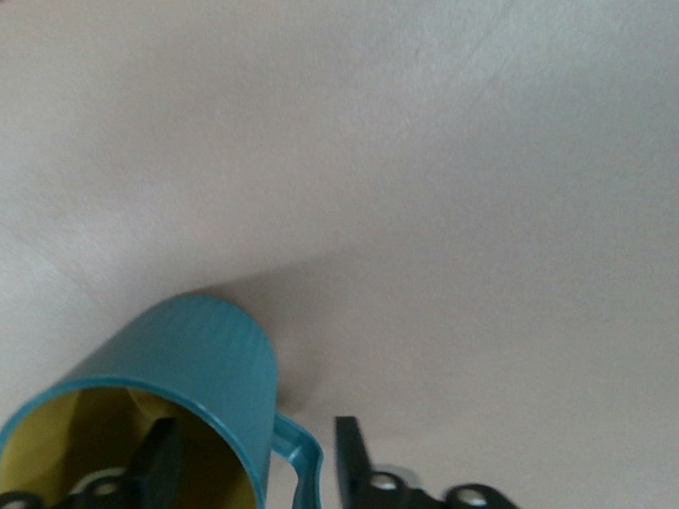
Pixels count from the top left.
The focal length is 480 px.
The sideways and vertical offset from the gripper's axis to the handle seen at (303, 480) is 0.7in to the right and 1.1in down.
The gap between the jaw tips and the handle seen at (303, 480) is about 1.6in.
